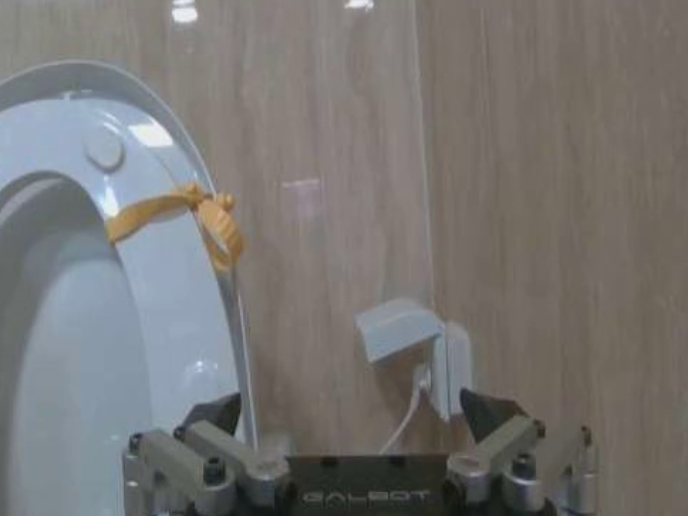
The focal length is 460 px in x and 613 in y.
pixel (x=236, y=363) ↔ pixel (x=151, y=235) distance (cm): 11.8
farther from viewpoint pixel (x=475, y=250) vs pixel (x=236, y=363): pixel (x=475, y=250)
pixel (x=58, y=511) to pixel (x=668, y=240) straight line (cm): 56.6
pixel (x=668, y=240) z distance from camera (cm): 32.8
depth at pixel (x=499, y=185) (cm): 58.6
pixel (x=58, y=511) depth from viewpoint (cm): 44.7
range to pixel (x=226, y=114) (cm): 72.5
